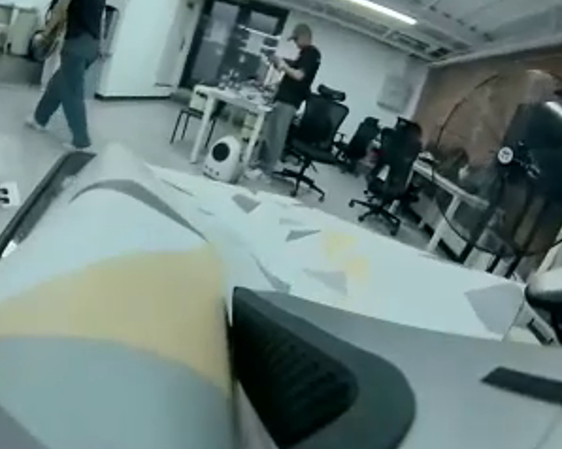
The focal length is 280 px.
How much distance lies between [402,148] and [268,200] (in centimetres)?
266.5

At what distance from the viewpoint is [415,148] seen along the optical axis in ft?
9.599

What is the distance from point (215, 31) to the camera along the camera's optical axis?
4.314 m

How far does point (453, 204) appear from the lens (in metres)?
2.684

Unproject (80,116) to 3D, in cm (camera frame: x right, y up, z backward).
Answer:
(-158.5, 80.0, -178.5)

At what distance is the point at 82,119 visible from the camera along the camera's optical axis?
1.817 meters

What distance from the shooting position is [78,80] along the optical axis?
160.8cm

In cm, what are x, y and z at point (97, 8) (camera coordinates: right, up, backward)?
(-126.8, 147.8, -134.3)

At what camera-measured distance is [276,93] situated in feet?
8.959

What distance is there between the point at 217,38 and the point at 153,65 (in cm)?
132.3

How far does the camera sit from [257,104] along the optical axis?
2.412 m

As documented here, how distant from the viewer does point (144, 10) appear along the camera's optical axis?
10.282 ft

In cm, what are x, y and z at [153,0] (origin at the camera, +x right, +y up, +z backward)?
(-188.5, 340.0, -319.4)

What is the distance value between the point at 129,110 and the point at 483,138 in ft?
15.671

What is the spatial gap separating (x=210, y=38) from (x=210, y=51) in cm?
25.5

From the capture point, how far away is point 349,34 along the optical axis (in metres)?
4.369

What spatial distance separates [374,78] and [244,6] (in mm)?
2746
